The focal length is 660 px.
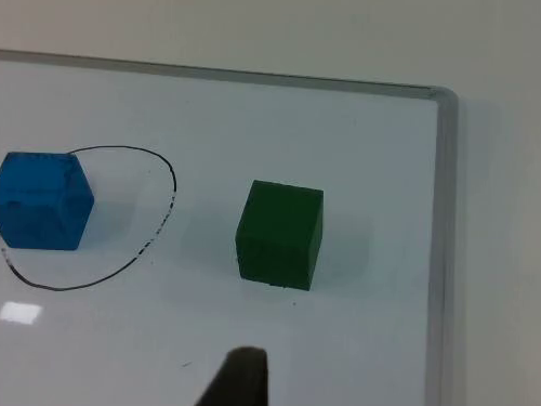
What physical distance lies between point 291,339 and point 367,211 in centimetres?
11.9

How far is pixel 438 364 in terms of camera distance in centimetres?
39.4

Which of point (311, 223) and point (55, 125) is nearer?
point (311, 223)

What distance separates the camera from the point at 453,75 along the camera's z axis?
0.586 metres

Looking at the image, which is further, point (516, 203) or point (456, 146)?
point (456, 146)

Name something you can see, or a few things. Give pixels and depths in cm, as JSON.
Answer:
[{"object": "blue cube", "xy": [41, 199], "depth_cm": 43.6}, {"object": "green cube", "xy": [281, 234], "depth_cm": 40.5}]

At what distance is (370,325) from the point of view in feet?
1.359

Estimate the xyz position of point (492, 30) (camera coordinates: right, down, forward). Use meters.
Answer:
(0.212, -0.164, 0.629)

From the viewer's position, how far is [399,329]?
16.17 inches

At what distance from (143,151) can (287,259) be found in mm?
184

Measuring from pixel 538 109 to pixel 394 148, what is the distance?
0.435 feet

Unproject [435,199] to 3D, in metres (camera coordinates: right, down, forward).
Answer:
(0.122, -0.002, 0.484)

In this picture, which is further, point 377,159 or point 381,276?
point 377,159

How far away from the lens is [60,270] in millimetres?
461

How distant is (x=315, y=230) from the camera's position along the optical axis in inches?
16.17

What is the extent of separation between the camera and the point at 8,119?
0.570 m

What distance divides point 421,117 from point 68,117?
0.297 metres

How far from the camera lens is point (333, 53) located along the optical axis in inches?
24.33
